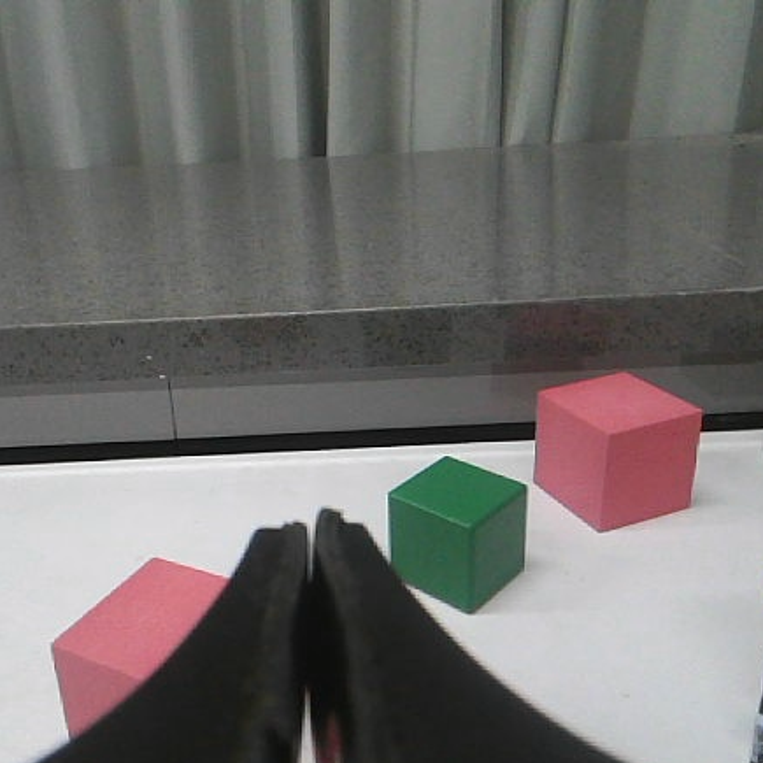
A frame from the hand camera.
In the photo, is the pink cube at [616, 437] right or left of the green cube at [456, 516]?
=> right
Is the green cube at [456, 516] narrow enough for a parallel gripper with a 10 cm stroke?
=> yes
